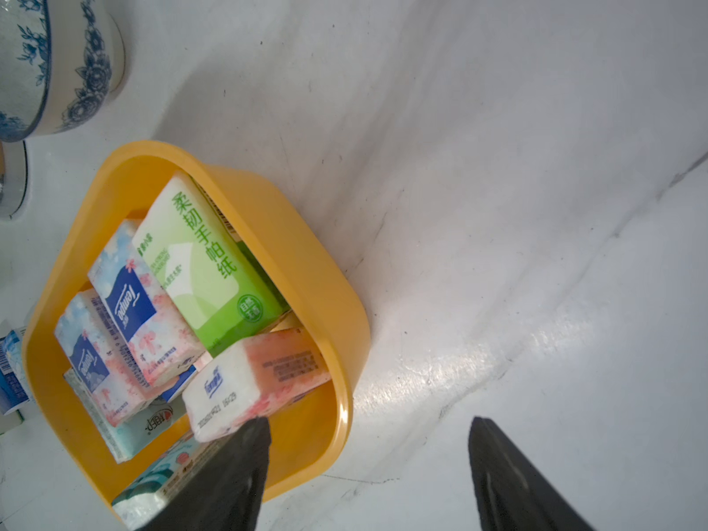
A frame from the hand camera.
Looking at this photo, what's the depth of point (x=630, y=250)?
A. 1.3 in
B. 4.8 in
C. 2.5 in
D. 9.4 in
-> B. 4.8 in
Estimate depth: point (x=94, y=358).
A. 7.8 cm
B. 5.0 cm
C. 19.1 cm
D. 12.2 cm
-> C. 19.1 cm
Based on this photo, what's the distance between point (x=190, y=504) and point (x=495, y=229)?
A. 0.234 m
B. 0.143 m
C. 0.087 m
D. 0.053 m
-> B. 0.143 m
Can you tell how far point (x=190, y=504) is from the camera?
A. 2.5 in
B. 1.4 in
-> A. 2.5 in
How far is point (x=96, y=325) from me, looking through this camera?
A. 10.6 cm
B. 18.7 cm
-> B. 18.7 cm
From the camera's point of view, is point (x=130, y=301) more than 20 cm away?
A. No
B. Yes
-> A. No
